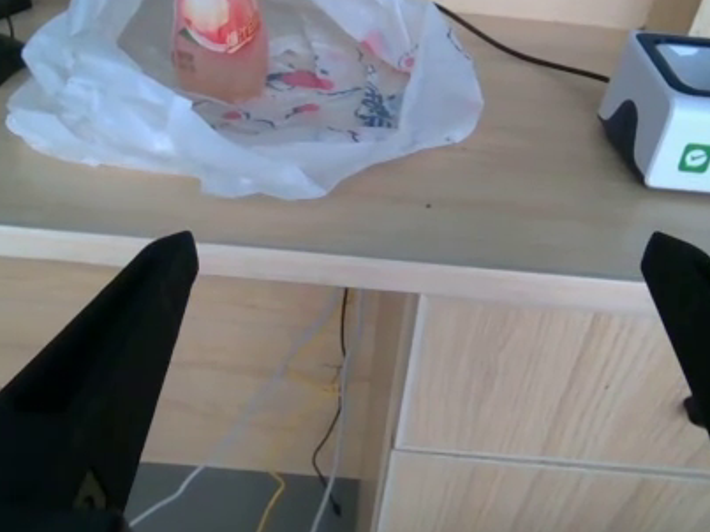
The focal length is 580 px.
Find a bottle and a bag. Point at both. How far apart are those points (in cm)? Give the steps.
Bottle: at (219, 50), depth ≈ 39.6 cm
Bag: at (372, 97), depth ≈ 38.7 cm
Offset in the image plane ≈ 11.2 cm
Depth offset = 39.6 - 38.7 = 0.9 cm
Distance = sqrt(offset in the image plane^2 + depth offset^2) = sqrt(11.2^2 + 0.9^2) = 11.2 cm
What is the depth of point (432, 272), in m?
0.284
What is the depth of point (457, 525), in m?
0.422
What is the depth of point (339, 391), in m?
1.002
